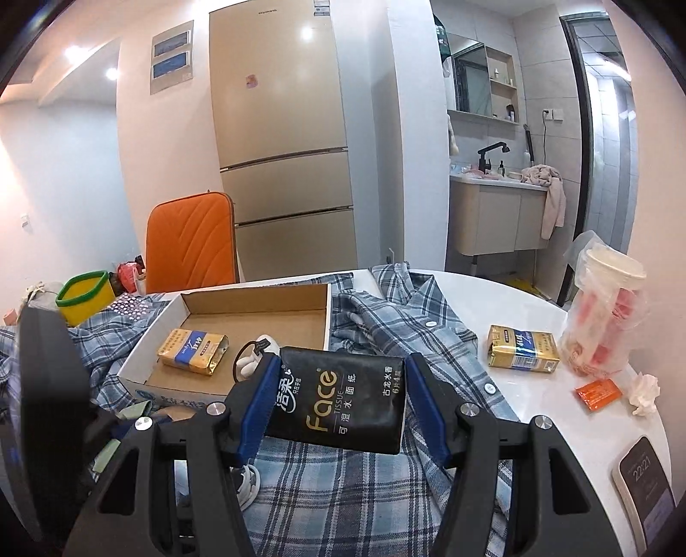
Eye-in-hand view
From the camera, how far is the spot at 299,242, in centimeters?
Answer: Roughly 109cm
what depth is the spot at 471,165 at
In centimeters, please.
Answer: Roughly 145cm
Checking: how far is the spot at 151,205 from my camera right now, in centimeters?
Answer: Roughly 134cm
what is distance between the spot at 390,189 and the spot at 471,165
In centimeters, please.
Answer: Roughly 68cm
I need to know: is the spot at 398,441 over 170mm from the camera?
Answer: Nope
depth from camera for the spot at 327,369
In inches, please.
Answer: Roughly 5in
